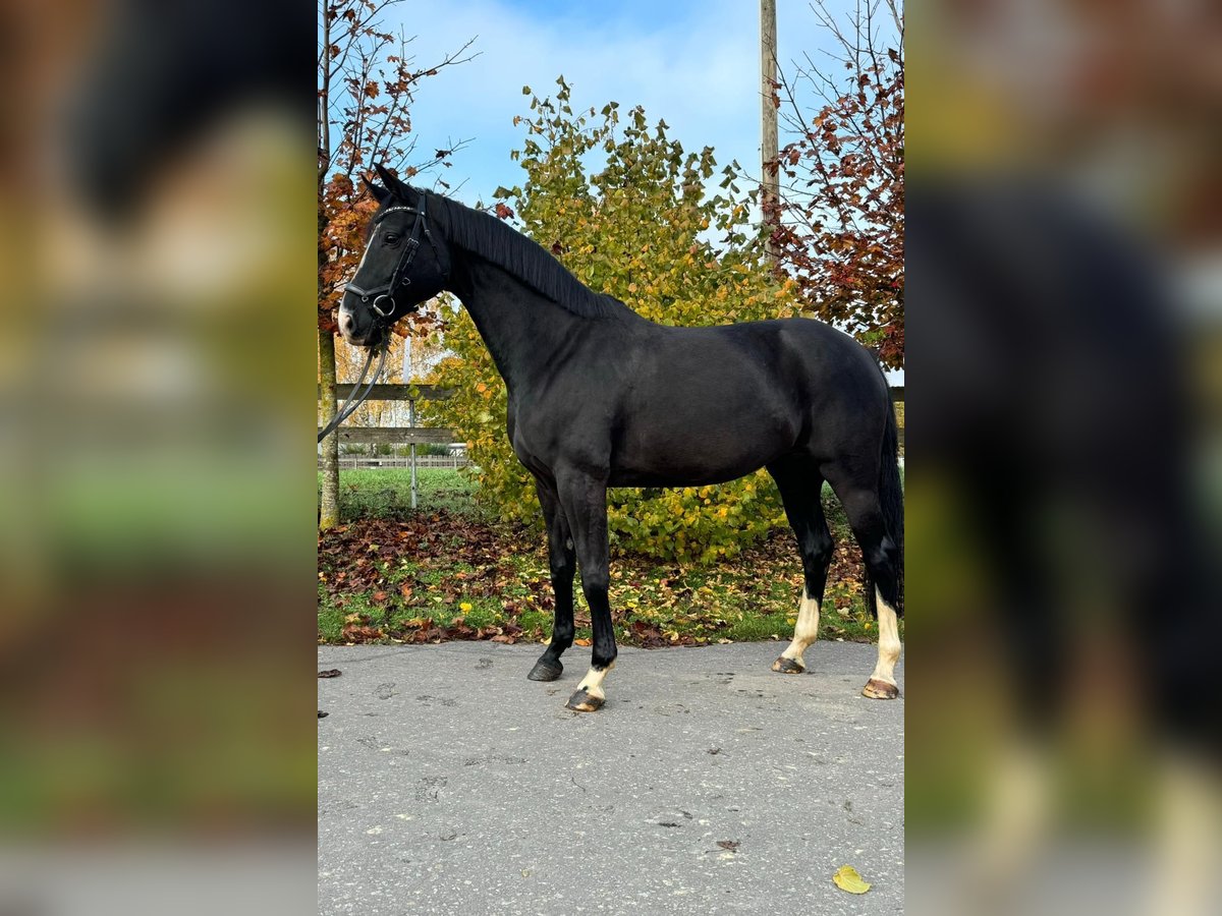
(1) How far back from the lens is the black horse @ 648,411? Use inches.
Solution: 172.6 inches
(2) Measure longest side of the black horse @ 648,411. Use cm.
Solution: 257.6 centimeters
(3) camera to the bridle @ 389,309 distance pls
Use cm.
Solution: 415.7 centimeters
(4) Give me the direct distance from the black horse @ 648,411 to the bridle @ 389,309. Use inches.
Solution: 44.0 inches
